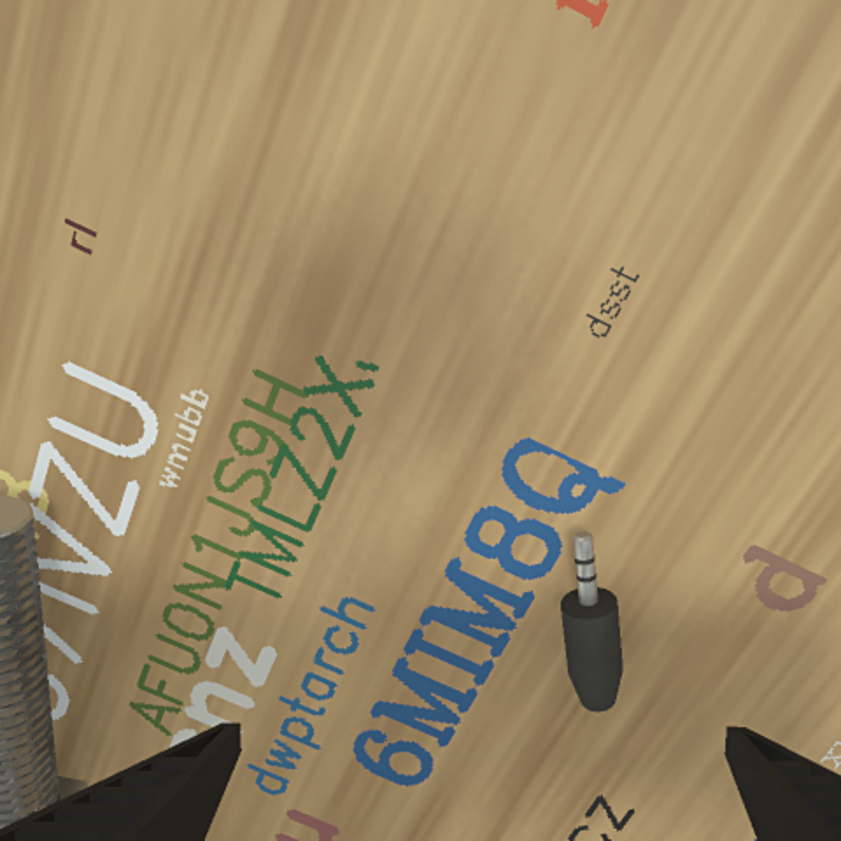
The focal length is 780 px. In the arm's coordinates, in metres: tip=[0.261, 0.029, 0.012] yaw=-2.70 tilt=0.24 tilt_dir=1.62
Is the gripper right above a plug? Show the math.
Plug: pixel (591, 633)
Where the gripper would land: (501, 616)
Error right in the picture ≈ 0.016 m
Error up in the picture ≈ 0.005 m (measured in the arm's xy plane; from this camera angle, the point appears below the landing spot)
Picture right, in the arm's axes = (cos(yaw), sin(yaw)) = (cos(-2.70), sin(-2.70)) = (-0.904, -0.427)
Picture up, in the arm's axes = (-sin(yaw), cos(yaw)) = (0.427, -0.904)
Move = error right × picture right + error up × picture up = 0.016 × (-0.904, -0.427) + 0.005 × (0.427, -0.904) = (-0.012, -0.011) m
Goal = tip + move = (0.261, 0.029) + (-0.012, -0.011) = (0.249, 0.018) m
Length of the move = √((-0.012)² + (-0.011)²) = 0.016 m
Lined up (within 0.02 m)? 0.016 < 0.02, so yes
